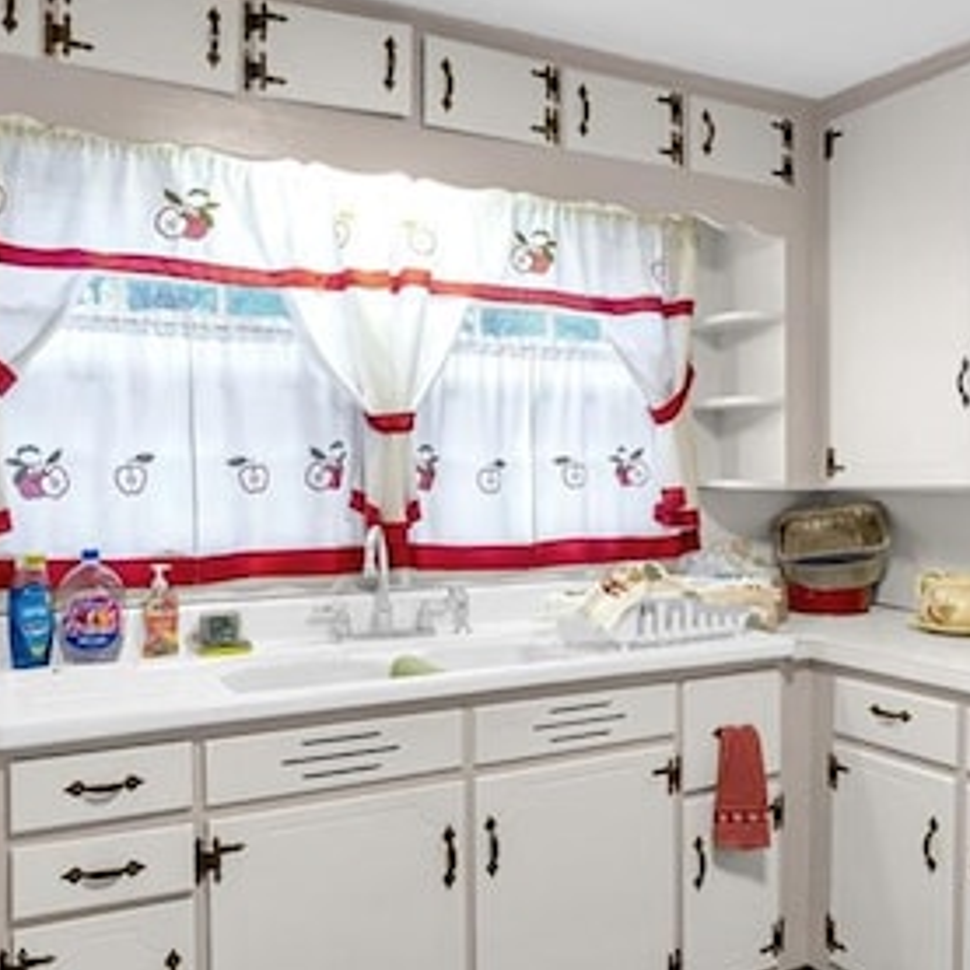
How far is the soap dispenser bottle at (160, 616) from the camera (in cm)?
243.2
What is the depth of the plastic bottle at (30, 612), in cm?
224.8
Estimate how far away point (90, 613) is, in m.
2.332
